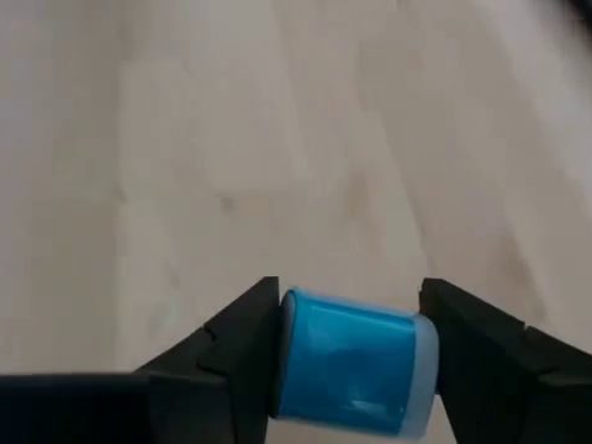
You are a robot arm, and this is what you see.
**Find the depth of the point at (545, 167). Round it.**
about 0.20 m

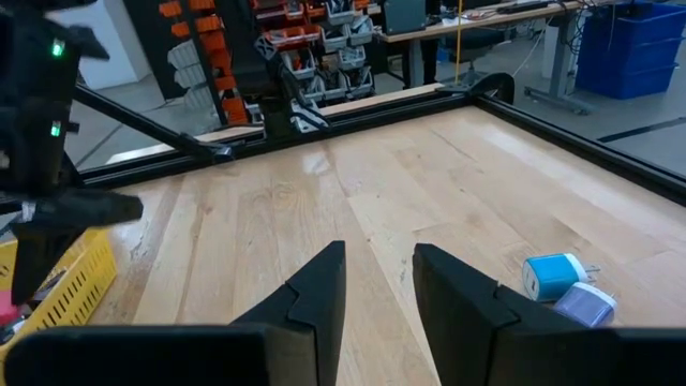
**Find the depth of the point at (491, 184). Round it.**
about 0.42 m

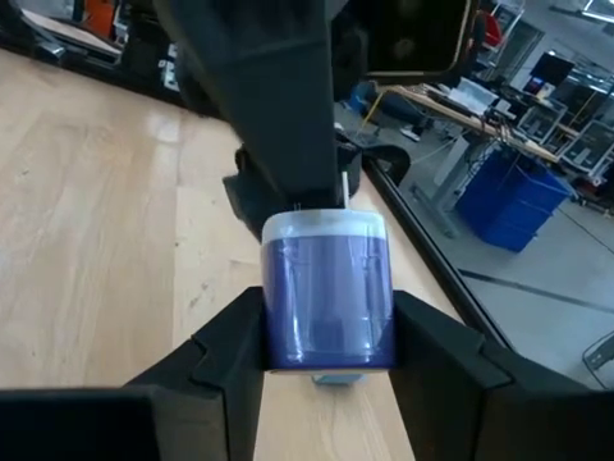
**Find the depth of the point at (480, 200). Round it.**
about 3.27 m

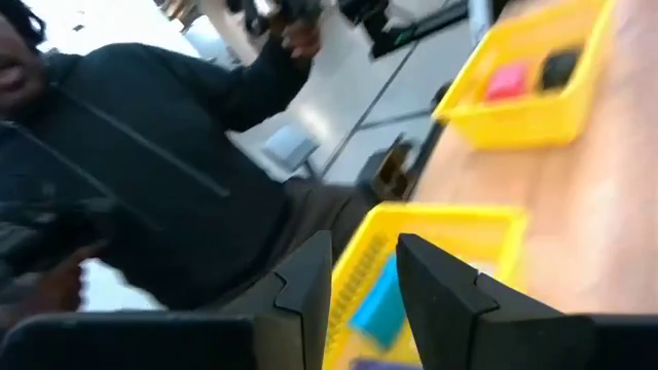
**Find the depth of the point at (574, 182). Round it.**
about 0.25 m

